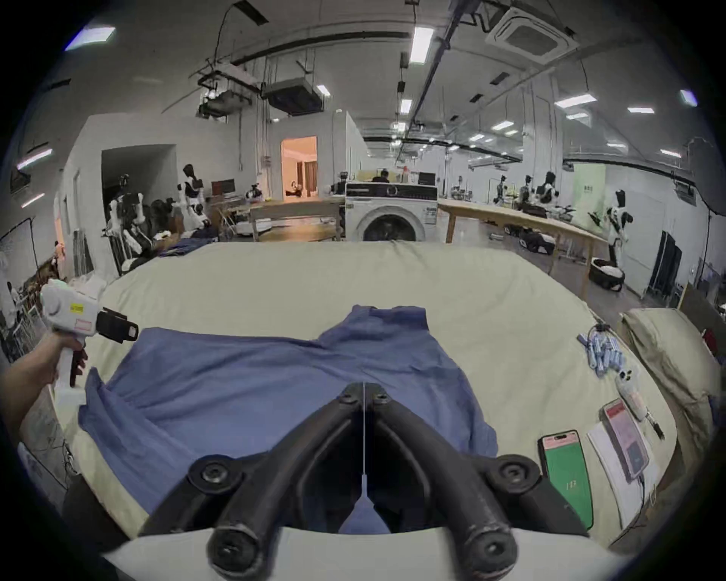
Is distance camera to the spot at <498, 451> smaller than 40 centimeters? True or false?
True.

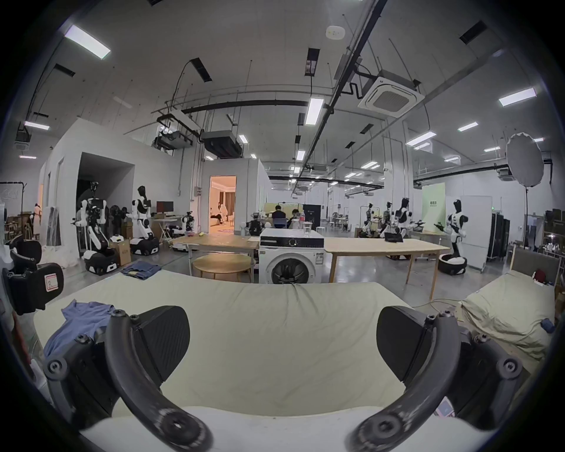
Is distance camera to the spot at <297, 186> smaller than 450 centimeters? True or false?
False.

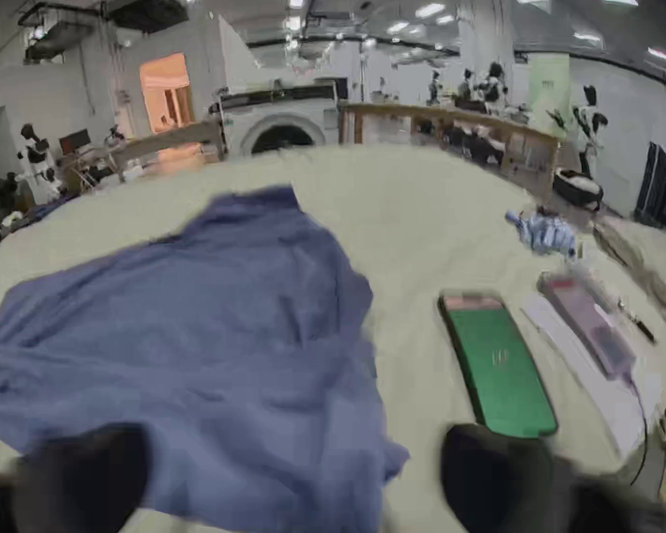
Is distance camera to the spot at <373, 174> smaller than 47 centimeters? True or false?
False.

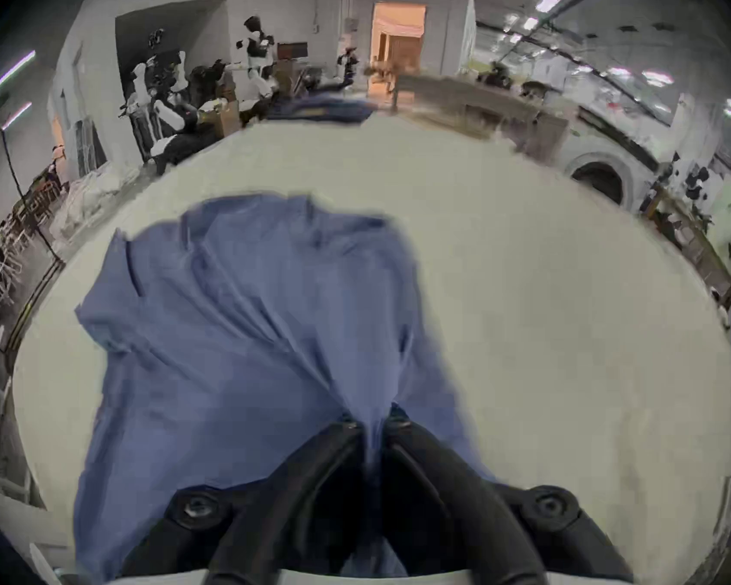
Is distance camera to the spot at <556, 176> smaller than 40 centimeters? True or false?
False.

